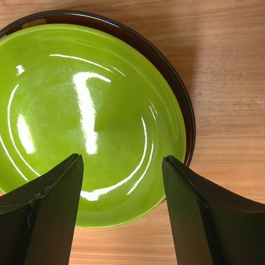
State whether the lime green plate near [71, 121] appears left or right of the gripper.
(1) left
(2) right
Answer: 1
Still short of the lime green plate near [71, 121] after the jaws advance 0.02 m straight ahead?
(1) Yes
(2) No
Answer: 1
